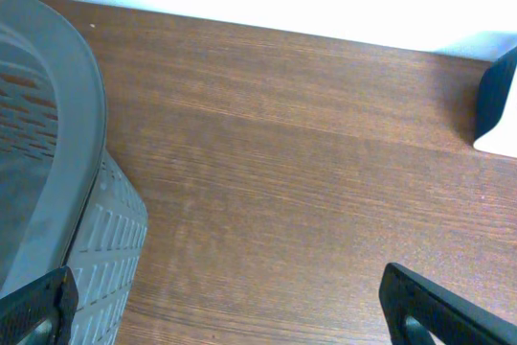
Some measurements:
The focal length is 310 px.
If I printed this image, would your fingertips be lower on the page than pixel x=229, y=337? no
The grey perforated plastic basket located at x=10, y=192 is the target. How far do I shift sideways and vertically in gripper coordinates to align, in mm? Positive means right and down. [-273, 116]
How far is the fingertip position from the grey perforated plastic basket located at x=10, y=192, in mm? 393
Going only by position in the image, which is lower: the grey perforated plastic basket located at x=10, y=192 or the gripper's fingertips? the gripper's fingertips
